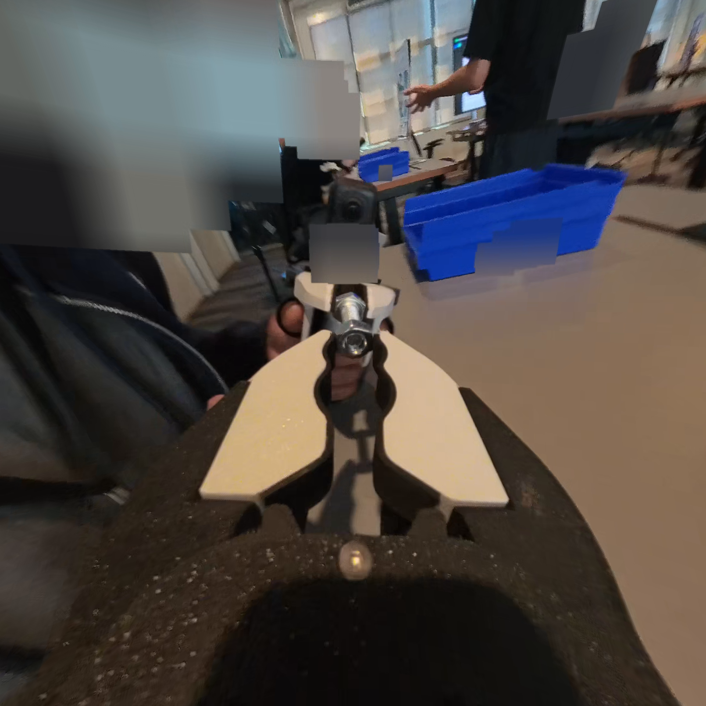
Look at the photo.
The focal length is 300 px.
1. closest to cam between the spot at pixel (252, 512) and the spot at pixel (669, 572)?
spot at pixel (252, 512)
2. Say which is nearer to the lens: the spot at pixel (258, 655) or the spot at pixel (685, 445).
spot at pixel (258, 655)
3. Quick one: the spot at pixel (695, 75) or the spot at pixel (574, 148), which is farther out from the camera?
spot at pixel (695, 75)
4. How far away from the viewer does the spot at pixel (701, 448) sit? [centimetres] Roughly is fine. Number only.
21
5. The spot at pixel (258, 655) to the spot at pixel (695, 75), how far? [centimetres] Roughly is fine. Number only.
567
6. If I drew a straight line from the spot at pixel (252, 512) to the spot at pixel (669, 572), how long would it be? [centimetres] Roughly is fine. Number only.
23
